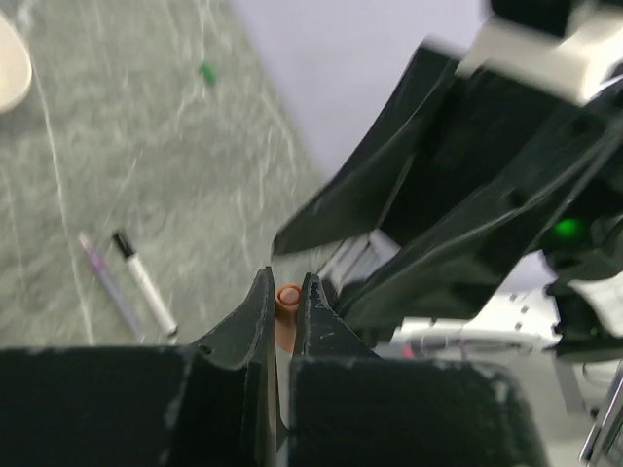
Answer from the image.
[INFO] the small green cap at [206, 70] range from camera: 56.8 cm
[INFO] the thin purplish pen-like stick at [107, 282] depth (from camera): 36.7 cm
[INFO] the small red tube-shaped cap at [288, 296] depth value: 11.5 cm
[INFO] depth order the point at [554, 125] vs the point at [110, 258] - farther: The point at [110, 258]
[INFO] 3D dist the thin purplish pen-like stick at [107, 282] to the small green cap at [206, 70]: 35.8 cm
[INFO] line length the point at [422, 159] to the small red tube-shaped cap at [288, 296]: 11.3 cm
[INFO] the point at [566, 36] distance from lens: 16.2 cm
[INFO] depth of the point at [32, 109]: 36.2 cm
